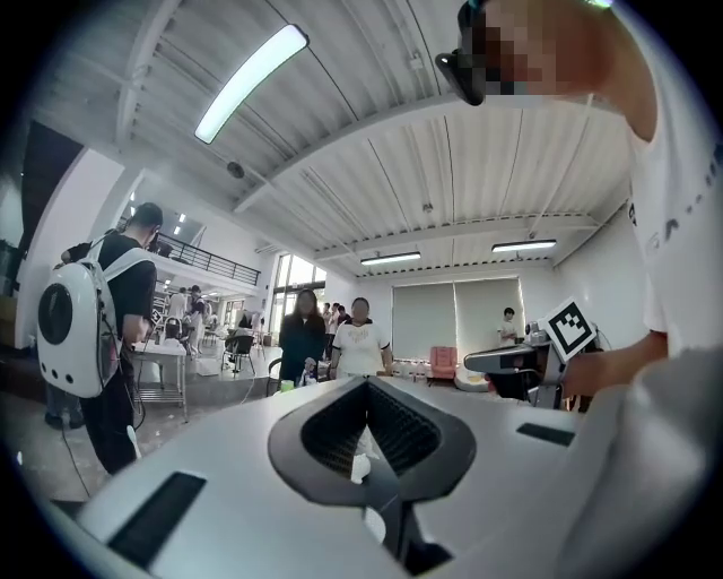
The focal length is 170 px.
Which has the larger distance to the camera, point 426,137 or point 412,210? Probably point 412,210.
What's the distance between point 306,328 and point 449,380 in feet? That's roughly 11.7 feet.
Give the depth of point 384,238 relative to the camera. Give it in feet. Point 384,238 sits about 9.7 feet away.
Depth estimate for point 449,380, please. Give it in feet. The depth is 11.2 feet.
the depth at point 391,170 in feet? Its depth is about 5.3 feet.
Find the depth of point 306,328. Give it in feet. It's about 4.8 feet away.
